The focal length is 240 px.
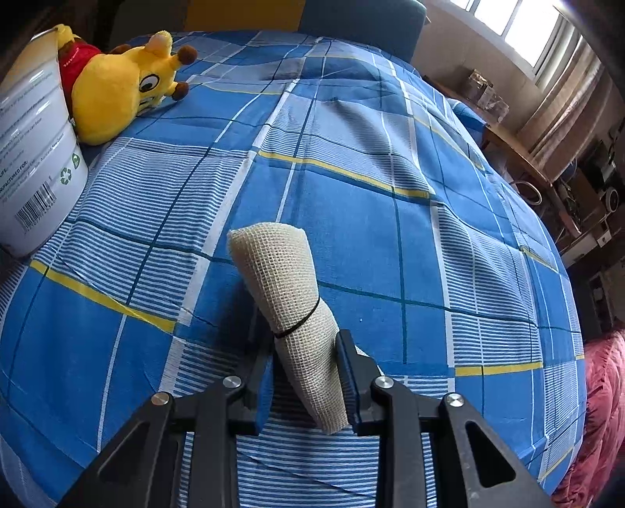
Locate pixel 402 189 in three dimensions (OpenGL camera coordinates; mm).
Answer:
(92, 80, -207)

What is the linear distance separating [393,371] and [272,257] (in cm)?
9.8

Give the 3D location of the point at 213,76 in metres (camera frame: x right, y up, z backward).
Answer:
(-0.159, 0.334, -0.281)

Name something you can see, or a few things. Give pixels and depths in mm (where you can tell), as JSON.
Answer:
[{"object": "blue plaid bedspread", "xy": [391, 234], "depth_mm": 176}, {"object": "yellow plush toy", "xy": [121, 85]}, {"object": "rolled beige mesh cloth", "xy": [287, 297]}, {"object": "pink cloth", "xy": [602, 410]}]

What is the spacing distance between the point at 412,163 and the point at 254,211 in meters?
0.180

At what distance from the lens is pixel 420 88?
36.6 cm

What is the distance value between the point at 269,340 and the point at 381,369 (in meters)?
0.070

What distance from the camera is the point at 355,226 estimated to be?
6.77 inches

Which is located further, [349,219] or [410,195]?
[410,195]

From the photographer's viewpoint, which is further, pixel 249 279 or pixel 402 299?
pixel 402 299

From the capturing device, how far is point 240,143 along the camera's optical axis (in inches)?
7.49

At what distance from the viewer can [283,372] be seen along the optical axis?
11.6 centimetres

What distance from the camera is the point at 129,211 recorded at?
0.137 m

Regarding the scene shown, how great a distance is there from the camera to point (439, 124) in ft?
0.922

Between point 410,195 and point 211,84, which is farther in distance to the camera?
point 211,84

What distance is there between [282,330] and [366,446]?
8.3 centimetres

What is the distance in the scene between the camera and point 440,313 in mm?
154

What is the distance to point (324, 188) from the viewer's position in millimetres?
183
